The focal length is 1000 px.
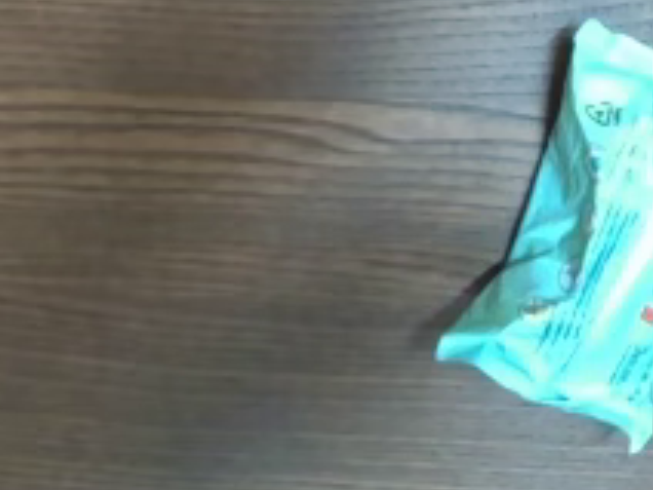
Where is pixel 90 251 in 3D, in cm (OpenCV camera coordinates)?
(-8.2, 0.1, 36.7)

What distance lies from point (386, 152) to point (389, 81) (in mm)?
25

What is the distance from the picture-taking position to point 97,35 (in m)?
0.355

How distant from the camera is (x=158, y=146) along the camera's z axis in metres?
0.359

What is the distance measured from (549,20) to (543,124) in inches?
1.45

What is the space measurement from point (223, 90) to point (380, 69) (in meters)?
0.056

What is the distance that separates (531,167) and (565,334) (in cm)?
6.3

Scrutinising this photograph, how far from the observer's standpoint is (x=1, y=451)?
380mm

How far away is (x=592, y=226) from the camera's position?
319 mm

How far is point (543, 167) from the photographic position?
0.344 m

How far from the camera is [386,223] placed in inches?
14.00

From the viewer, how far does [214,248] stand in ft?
1.189

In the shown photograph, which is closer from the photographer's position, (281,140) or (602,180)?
(602,180)

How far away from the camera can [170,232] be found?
36.3 cm

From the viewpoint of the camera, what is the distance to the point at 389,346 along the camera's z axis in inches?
14.25

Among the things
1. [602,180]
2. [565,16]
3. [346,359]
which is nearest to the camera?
[602,180]

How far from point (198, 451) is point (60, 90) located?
0.137 m

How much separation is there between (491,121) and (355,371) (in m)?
0.101

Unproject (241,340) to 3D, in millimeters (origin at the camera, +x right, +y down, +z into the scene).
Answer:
(-29, 33, 366)

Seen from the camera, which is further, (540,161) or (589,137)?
(540,161)

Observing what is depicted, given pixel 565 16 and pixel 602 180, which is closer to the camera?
pixel 602 180

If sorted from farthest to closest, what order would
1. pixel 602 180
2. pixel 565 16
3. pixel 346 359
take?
pixel 346 359, pixel 565 16, pixel 602 180

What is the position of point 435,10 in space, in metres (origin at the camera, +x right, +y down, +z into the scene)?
(0.039, -0.082, 0.343)
